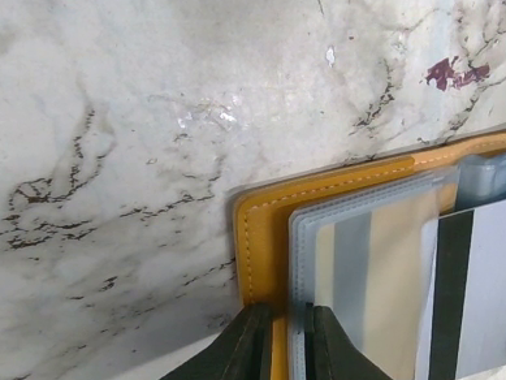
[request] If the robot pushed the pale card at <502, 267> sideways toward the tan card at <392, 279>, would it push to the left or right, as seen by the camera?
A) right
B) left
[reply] B) left
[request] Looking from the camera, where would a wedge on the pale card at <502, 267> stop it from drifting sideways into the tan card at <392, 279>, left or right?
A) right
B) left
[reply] B) left
